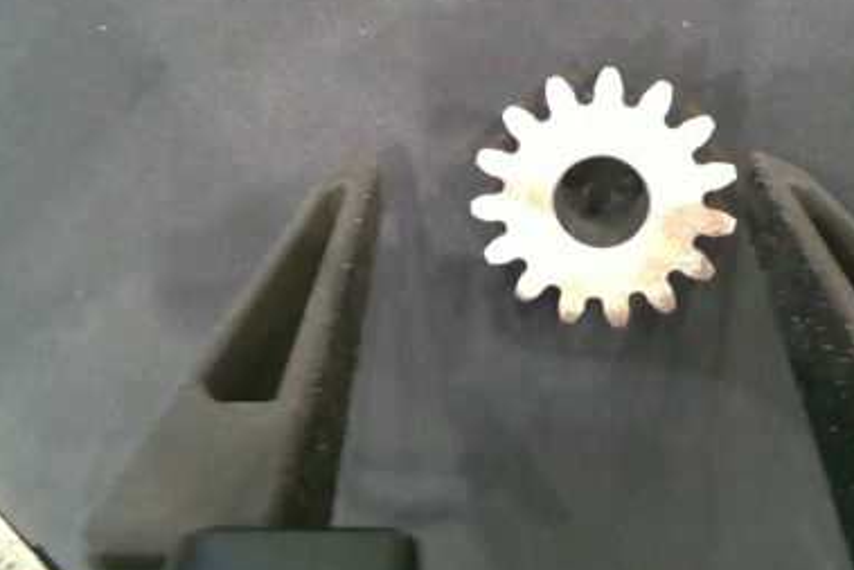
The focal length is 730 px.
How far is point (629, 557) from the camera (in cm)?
15.6
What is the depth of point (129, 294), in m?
0.161
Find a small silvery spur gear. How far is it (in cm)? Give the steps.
Location: (602, 154)
Edge pixels: (602, 70), (602, 305)
Span in pixels = 305 − 70 = 235 px
Actual span ≈ 3.7 cm
Depth = focal length × actual span / span in pixels = 730 × 3.7 / 235 = 11.5 cm
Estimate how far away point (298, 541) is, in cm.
5.9
